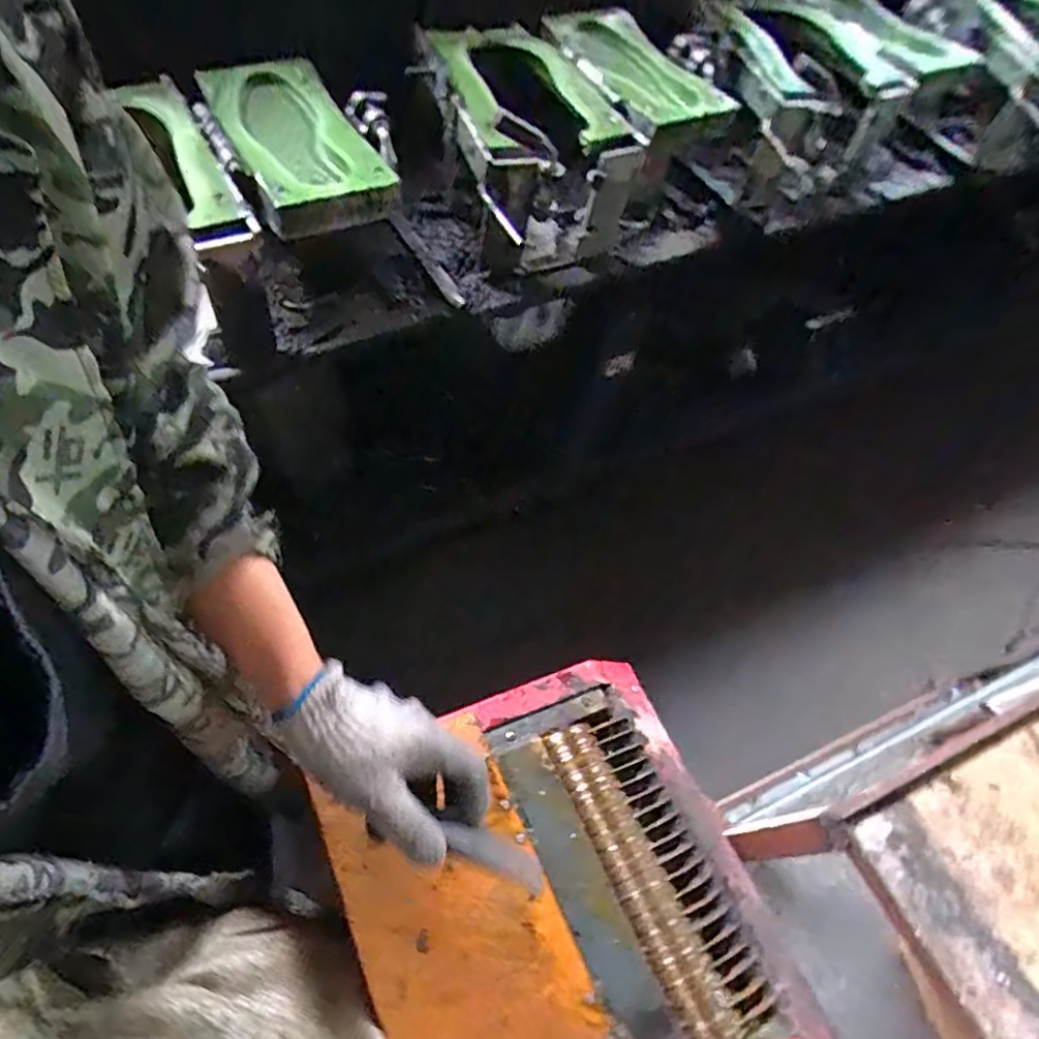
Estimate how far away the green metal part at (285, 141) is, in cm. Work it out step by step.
Edge pixels: (196, 73), (396, 184)
Real span ≈ 31.1 cm
Span in the image = √((396 - 196)² + (184 - 73)²) = 229 px
Focal length ≈ 630 px
Distance from the camera = focal length × real span / span in the image = 630 × 31.1 / 229 = 85.6 cm
